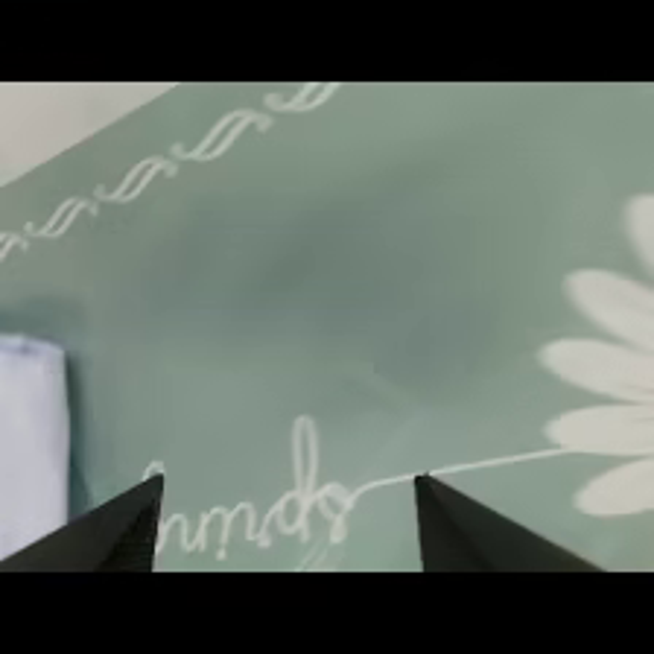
Operator: What's the distance from my viewpoint to the point at [89, 462]? Use a full sentence.
Robot: The range from the camera to the point at [89, 462] is 0.266 m.
Operator: How far is the point at [462, 275] from me, looking through this camera? Use a full sentence.
Robot: The distance from the camera to the point at [462, 275] is 0.184 m.
Operator: Quick one: how much further out is the point at [162, 249] than the point at [629, 407]? Use a full sentence.
Robot: The point at [162, 249] is farther from the camera than the point at [629, 407] by 0.051 m.
Operator: Would you say the point at [395, 538] is behind the point at [585, 188], depth-wise, from the camera's view?
Robot: yes
Operator: distance from the point at [89, 462] to the point at [585, 188]? Use a full sentence.
Robot: The actual distance between the point at [89, 462] and the point at [585, 188] is close to 0.200 m.
Operator: Can you tell how far the point at [322, 115] is from the camera? Use a full sentence.
Robot: The point at [322, 115] is at a depth of 0.189 m.
Operator: Compute the norm of the vector from the point at [162, 249] to the point at [322, 115]. Use a full sentence.
Robot: The estimated distance from the point at [322, 115] to the point at [162, 249] is 0.070 m.
